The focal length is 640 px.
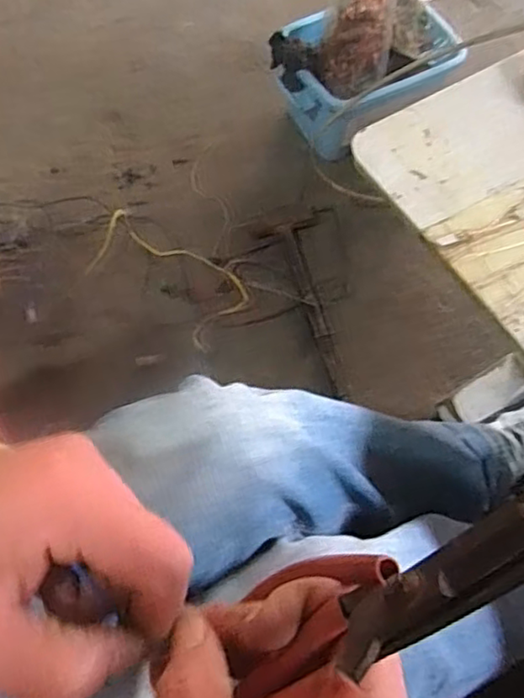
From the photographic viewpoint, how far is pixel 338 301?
95.6 centimetres

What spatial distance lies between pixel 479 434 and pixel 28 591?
0.554 meters

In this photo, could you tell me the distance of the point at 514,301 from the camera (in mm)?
472

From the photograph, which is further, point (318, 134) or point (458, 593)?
point (318, 134)

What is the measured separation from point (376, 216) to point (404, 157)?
0.481 metres

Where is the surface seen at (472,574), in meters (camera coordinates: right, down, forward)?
(0.052, 0.056, 0.162)

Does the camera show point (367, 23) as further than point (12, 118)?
No

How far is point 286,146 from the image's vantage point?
105.4 cm

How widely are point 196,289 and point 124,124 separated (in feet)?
1.189

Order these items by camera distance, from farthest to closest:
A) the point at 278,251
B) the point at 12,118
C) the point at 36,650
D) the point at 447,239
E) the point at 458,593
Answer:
the point at 12,118
the point at 278,251
the point at 447,239
the point at 36,650
the point at 458,593

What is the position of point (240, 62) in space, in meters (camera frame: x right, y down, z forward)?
(-0.040, -0.535, 1.153)

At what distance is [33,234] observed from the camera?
97.1 cm

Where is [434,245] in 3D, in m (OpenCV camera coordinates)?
(0.135, -0.081, 0.492)

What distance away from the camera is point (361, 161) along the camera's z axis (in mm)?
525

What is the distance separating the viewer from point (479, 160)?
1.714ft

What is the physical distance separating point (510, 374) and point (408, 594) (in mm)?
669

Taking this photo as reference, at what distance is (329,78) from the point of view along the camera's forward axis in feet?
3.050

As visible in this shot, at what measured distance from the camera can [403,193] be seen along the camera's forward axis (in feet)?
1.678

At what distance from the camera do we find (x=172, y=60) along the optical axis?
1155mm

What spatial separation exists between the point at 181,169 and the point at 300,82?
0.243 m

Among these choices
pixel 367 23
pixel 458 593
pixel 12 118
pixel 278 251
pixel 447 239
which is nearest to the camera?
pixel 458 593

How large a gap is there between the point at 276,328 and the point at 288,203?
0.216m

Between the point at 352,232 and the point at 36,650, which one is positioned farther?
the point at 352,232
